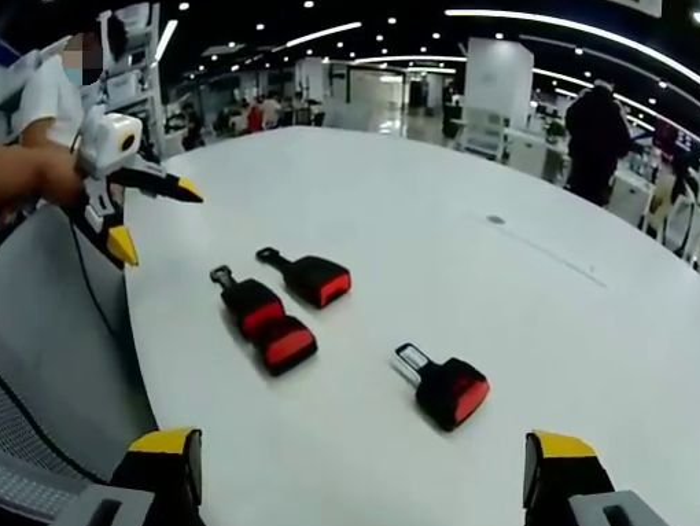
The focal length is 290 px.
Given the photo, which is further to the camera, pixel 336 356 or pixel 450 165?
pixel 450 165

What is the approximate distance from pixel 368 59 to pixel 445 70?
1.682m

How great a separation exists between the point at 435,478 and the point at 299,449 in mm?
106

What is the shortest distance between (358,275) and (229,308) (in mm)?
166

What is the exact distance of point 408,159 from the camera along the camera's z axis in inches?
36.21

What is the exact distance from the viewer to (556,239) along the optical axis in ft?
1.593

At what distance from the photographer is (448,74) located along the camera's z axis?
478.7cm

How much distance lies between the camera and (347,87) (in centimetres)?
513.4

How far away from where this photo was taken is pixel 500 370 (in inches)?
9.66

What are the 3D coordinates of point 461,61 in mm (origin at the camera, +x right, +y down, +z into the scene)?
(2149, -4050, 4438)

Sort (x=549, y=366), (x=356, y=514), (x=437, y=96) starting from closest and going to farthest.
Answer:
(x=356, y=514) → (x=549, y=366) → (x=437, y=96)

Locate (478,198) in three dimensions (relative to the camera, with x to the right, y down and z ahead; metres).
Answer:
(0.303, -0.160, 0.638)

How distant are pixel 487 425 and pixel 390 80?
633.5cm

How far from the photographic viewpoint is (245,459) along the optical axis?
6.94 inches

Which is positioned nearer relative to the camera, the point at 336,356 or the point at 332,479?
the point at 332,479

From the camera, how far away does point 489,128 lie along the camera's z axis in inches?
107.96

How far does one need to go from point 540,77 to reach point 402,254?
5890mm

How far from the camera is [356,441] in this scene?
0.637 feet

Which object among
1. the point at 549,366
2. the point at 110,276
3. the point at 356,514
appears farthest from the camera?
the point at 110,276

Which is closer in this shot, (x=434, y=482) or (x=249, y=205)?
(x=434, y=482)

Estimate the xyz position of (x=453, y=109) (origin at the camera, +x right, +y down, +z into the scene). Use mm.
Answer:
(1494, -2297, 3680)

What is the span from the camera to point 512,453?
0.173 meters

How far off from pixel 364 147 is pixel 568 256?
857 mm
